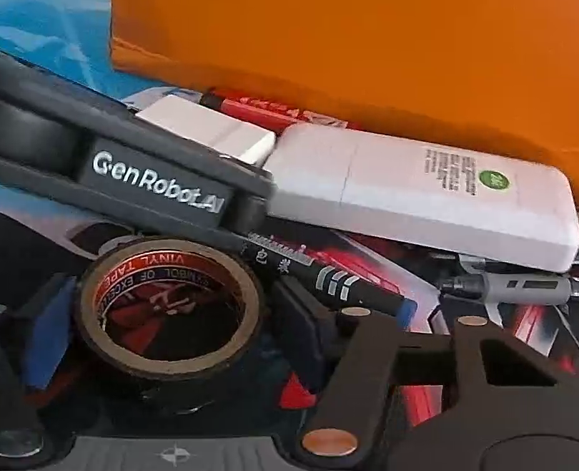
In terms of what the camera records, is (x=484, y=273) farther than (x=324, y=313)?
Yes

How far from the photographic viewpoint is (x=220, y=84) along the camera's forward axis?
0.862 feet

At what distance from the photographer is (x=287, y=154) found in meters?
0.205

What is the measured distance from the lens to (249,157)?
197mm

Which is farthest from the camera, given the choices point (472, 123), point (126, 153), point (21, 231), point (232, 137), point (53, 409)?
point (472, 123)

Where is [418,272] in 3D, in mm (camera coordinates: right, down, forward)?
(48, 14, 193)

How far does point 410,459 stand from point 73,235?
155 millimetres

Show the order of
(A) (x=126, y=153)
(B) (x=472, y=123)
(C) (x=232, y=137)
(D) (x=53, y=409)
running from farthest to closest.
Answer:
(B) (x=472, y=123) → (C) (x=232, y=137) → (D) (x=53, y=409) → (A) (x=126, y=153)

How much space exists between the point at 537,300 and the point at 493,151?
0.083 m

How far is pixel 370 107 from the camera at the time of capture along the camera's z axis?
24.3 cm

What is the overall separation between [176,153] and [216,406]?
0.070 meters

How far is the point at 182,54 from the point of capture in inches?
10.11

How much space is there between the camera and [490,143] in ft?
0.772

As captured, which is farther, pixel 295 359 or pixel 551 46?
pixel 551 46

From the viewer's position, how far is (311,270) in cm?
15.7

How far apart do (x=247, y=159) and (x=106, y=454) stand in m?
0.150

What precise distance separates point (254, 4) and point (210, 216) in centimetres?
14.9

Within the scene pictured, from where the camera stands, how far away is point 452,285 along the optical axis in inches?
7.36

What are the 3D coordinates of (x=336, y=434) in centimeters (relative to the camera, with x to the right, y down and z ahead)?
(0.7, 2.5, 6.5)

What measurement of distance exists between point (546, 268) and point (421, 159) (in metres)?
0.066

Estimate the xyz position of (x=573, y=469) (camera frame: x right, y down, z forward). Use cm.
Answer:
(3.7, 3.0, 5.6)

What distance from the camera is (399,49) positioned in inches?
8.69

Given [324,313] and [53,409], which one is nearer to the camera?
[324,313]
